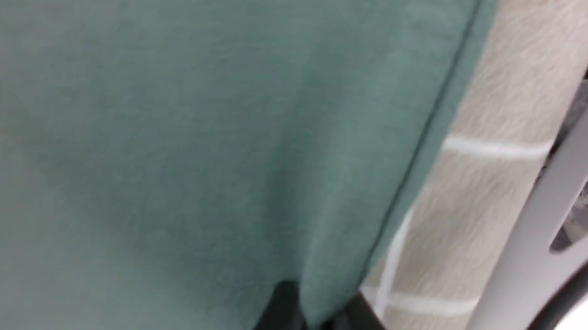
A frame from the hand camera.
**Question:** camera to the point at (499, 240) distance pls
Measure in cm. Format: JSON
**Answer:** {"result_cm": 13.2}

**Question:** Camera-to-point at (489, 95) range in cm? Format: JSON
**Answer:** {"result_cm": 11.0}

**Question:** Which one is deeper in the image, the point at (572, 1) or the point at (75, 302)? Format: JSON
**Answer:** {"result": "point at (75, 302)"}

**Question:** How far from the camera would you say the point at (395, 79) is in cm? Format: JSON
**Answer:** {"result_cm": 10.9}

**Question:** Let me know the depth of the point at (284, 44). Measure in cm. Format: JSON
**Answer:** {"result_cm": 11.1}

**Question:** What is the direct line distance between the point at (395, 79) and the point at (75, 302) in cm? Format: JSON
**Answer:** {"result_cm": 9.3}

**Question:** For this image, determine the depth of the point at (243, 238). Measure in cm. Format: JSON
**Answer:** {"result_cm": 12.9}

